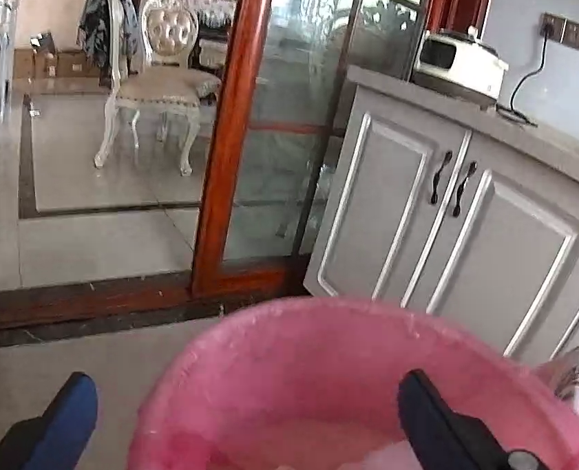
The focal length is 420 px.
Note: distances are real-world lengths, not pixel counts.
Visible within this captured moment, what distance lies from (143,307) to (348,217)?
26.49 inches

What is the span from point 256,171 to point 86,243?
73.5cm

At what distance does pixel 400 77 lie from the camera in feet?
4.28

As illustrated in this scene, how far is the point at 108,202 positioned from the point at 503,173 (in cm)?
163.9

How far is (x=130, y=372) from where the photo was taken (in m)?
1.00

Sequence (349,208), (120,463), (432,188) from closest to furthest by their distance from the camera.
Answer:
(120,463) < (432,188) < (349,208)

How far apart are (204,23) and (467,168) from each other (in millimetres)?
3538

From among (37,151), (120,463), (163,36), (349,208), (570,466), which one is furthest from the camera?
(163,36)

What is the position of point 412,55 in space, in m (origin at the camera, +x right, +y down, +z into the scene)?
(0.411, -0.590, 1.267)

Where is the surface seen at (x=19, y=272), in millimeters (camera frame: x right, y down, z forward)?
(-905, 114, 1219)

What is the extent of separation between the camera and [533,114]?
1185mm

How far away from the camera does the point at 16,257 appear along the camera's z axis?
1.28 meters

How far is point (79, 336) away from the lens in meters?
1.05

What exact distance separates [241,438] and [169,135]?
283.5 cm

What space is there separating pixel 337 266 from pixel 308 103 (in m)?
0.50

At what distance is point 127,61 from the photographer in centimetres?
208.3

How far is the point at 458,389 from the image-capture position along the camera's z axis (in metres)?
0.25

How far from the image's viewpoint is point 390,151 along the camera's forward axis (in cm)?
100.9

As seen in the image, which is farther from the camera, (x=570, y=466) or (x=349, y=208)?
(x=349, y=208)

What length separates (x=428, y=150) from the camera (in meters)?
0.91

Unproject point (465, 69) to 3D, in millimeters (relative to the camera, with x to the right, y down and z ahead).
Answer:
(482, -449, 1021)

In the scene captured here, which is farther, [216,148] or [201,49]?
[201,49]
